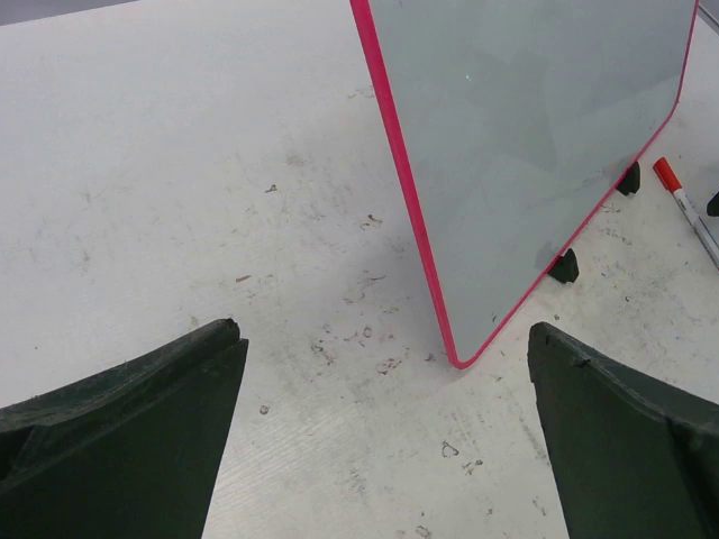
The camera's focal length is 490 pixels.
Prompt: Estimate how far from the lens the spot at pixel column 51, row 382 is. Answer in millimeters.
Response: ~365 mm

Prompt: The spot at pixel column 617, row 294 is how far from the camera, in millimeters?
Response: ~435 mm

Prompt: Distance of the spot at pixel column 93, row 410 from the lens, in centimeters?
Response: ~8.3 cm

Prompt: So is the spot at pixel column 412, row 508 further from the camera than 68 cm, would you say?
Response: no

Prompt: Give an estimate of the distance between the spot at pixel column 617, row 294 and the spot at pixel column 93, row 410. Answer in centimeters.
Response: ~45.3 cm

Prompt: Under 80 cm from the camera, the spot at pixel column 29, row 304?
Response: yes

